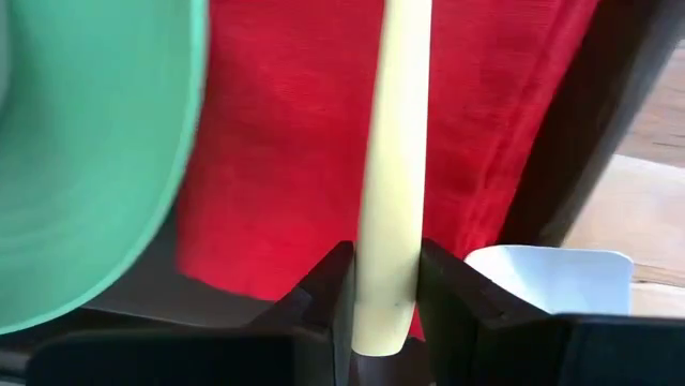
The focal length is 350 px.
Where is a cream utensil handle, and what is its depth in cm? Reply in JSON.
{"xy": [391, 218], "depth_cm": 9.2}
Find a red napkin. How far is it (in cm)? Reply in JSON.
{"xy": [272, 189], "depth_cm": 13.6}
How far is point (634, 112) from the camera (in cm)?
11.5
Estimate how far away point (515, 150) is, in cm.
12.2
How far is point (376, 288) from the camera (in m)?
0.095
